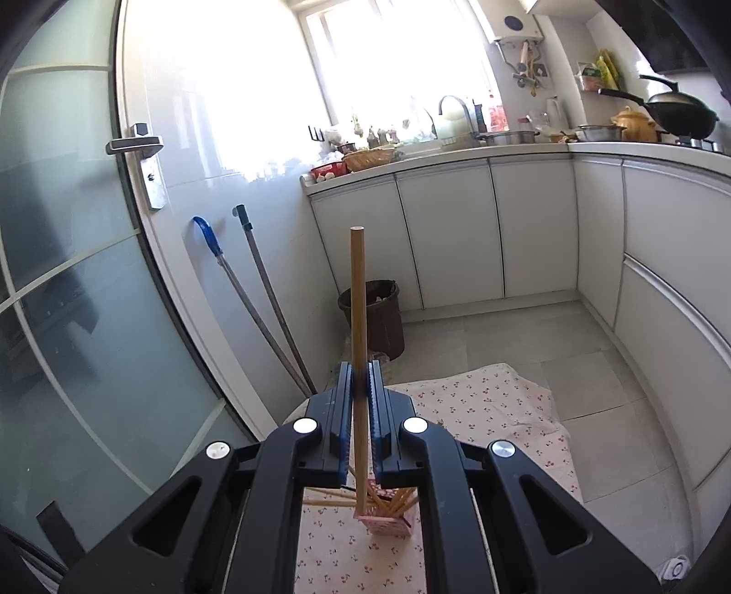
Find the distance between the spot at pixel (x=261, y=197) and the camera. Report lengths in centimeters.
88.1 cm
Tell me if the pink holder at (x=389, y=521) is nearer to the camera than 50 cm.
yes
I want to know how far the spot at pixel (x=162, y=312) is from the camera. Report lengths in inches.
15.7 in
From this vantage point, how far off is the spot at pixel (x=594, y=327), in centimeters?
93.2 cm
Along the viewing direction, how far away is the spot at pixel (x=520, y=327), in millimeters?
1133 mm
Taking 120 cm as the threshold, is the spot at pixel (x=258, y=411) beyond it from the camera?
no
